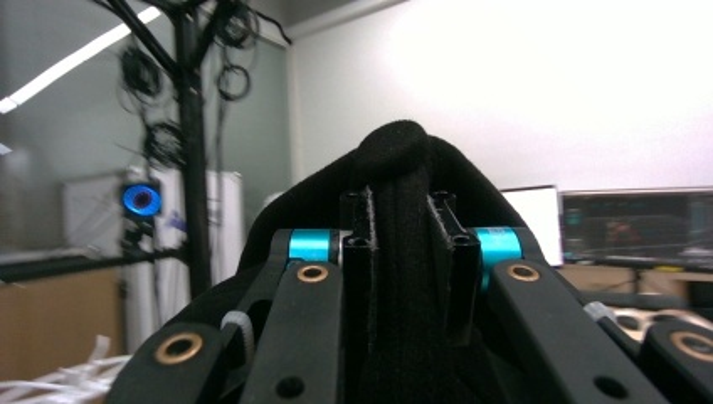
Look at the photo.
Query: Give me the direct distance from the surface at (51, 212) to the surface at (32, 148). Give it in meters.
Result: 0.40 m
Query: Can you estimate how far the surface at (41, 364) is from the surface at (517, 78) (meters)?
Result: 3.22 m
Query: From where this photo was taken, how far away is the surface at (118, 342) (meters)?
Result: 1.86 m
Query: I'd like the distance from the camera to the surface at (41, 364). Give it in meters.
Result: 1.61 m
Query: How far is the surface at (32, 148) from me, looking through this camera (meters)?
Result: 2.22 m
Query: Which of these two is further from the camera: the surface at (51, 212), the surface at (517, 78)?
Result: the surface at (517, 78)
Query: What's the camera's distance to the surface at (574, 51) (meters)?
Result: 2.46 m
